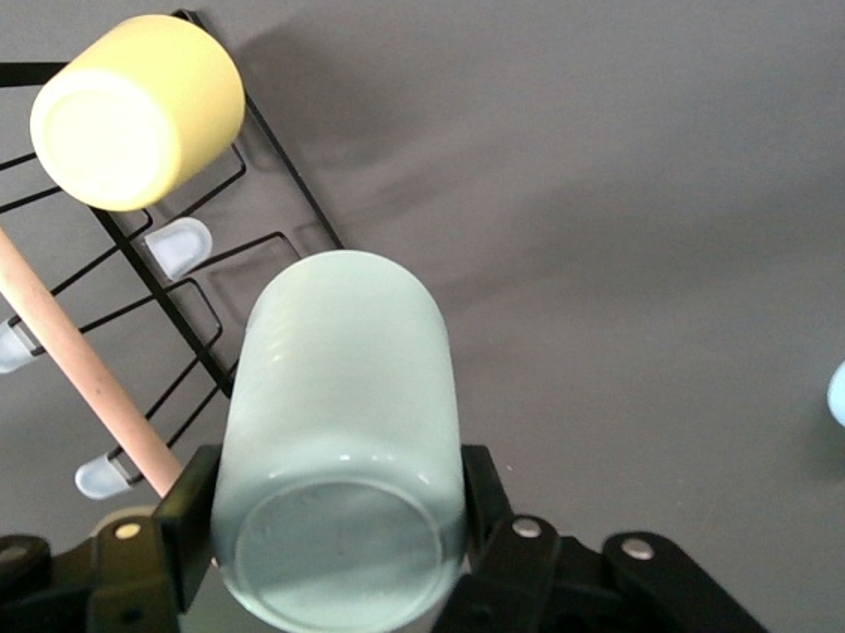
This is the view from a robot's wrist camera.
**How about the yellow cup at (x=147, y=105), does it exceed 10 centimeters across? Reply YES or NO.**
NO

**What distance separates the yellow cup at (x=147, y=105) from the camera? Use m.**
0.213

